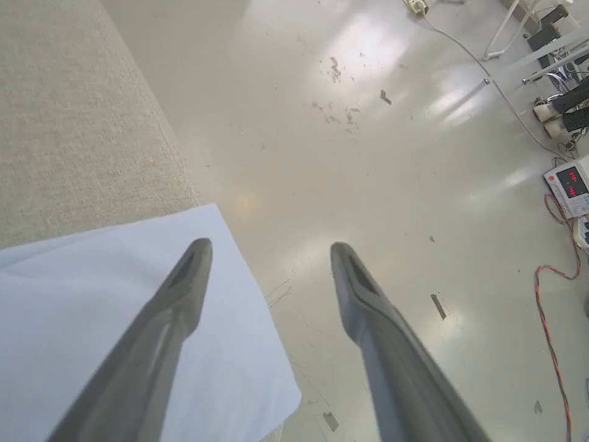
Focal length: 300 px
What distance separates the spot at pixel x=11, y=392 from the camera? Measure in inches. about 5 in
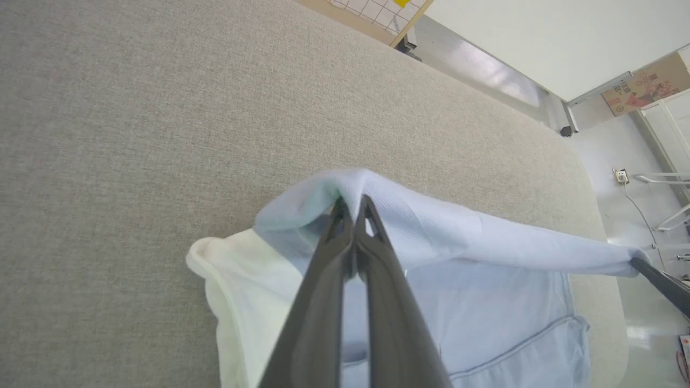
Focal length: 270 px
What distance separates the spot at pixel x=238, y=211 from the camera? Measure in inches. about 8 in
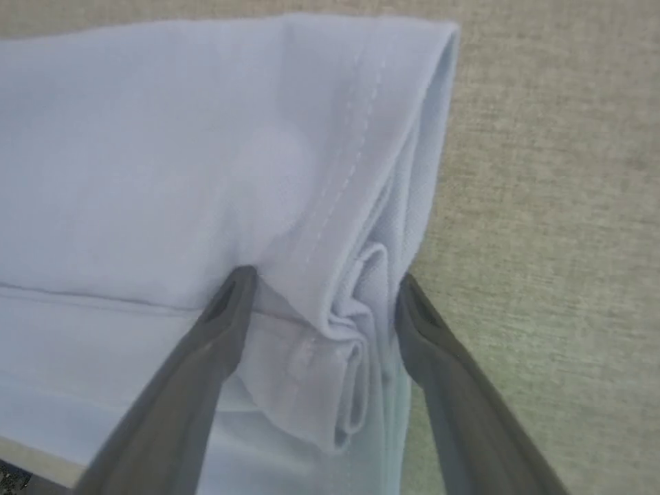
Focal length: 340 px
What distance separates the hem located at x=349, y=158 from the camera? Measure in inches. about 3 in
